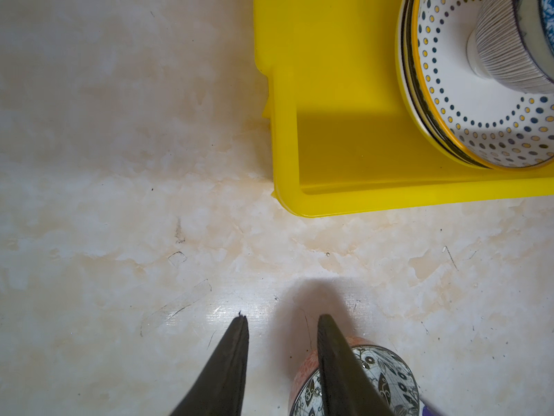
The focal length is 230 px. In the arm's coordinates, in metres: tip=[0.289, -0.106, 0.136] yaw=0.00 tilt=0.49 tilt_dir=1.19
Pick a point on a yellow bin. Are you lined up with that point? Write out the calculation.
Yellow bin: at (333, 31)
Going straight down, the gripper lands at: (251, 254)
Error right in the picture ≈ 0.076 m
Error up in the picture ≈ 0.196 m
Picture right, in the arm's axes = (cos(yaw), sin(yaw)) = (cos(0.00), sin(0.00)) = (1.000, 0.000)
Picture up, in the arm's axes = (-sin(yaw), cos(yaw)) = (0.000, 1.000)
Move = error right × picture right + error up × picture up = 0.076 × (1.000, 0.000) + 0.196 × (0.000, 1.000) = (0.076, 0.196) m
Target = tip + move = (0.289, -0.106) + (0.076, 0.196) = (0.365, 0.090) m
Length of the move = √(0.076² + 0.196²) = 0.210 m
Lined up (within 0.02 m)? 0.210 ≥ 0.02, so no
